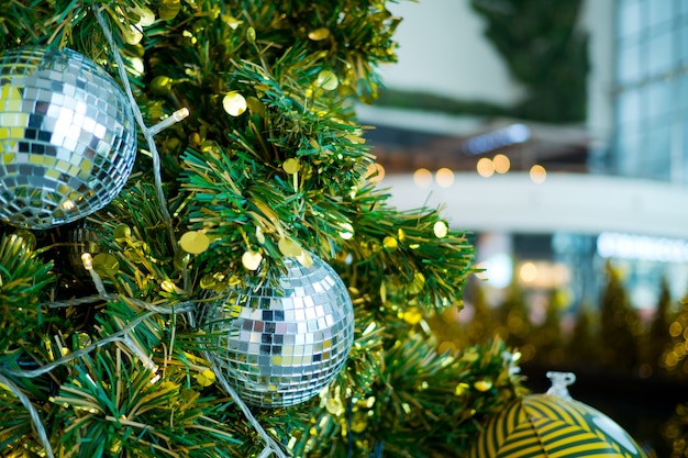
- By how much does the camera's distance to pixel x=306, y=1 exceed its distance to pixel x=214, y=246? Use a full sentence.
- Seen from the camera, pixel x=306, y=1 lies further off than pixel x=214, y=246 by about 19.9 cm.
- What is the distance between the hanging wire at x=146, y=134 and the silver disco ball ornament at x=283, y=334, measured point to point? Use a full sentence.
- Taking depth into account, the hanging wire at x=146, y=134 and the silver disco ball ornament at x=283, y=334 are 14.2 cm apart.
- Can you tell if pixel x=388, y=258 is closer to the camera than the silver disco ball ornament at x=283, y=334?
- No.
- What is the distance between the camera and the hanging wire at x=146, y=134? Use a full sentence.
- Measured from the camera, the hanging wire at x=146, y=134 is 57.8 cm away.
